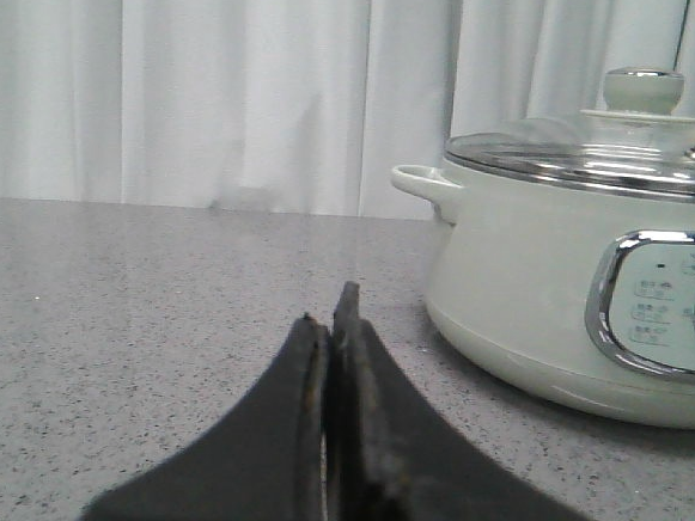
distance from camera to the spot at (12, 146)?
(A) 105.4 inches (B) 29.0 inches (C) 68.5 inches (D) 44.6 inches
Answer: B
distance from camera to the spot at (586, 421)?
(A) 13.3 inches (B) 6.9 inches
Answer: A
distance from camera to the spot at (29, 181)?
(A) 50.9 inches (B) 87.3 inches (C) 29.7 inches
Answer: C
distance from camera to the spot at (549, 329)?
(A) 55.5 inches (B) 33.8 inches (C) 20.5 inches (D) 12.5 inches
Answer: D
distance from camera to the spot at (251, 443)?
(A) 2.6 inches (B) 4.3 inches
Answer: A
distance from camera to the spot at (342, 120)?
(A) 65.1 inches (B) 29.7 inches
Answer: B
